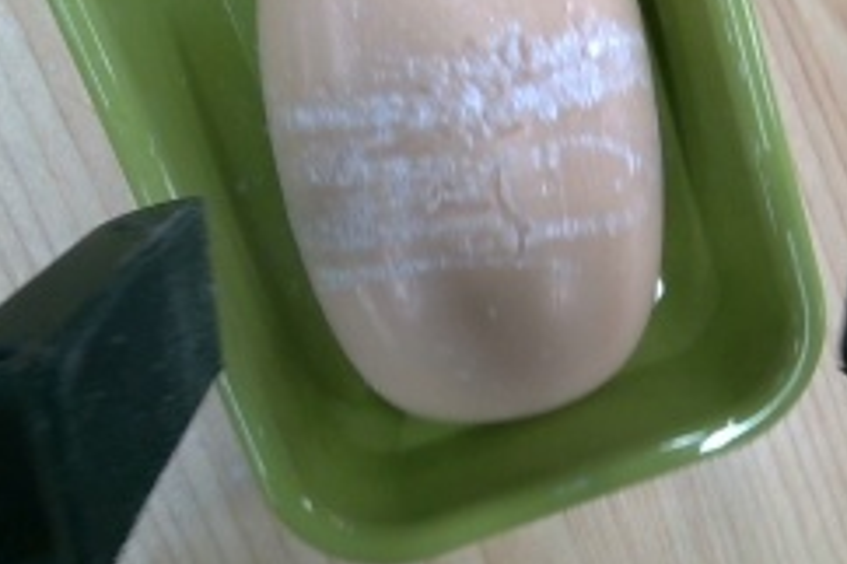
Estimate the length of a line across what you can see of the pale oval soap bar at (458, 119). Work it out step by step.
Physical size ~ 5.6 cm
Opposite edges: (274, 157), (651, 81)
Size in the image = sqrt((651 - 274)**2 + (157 - 81)**2) = 385 px
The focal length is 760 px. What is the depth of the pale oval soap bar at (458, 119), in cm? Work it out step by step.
Distance from the camera = focal length * physical size / size in the image = 760 * 5.6 / 385 = 11.1 cm
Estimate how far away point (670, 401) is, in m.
0.126
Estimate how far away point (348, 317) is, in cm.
11.4
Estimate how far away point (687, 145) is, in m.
0.128
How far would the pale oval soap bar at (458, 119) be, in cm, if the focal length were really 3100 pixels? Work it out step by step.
Distance from the camera = focal length * physical size / size in the image = 3100 * 5.6 / 385 = 45.1 cm
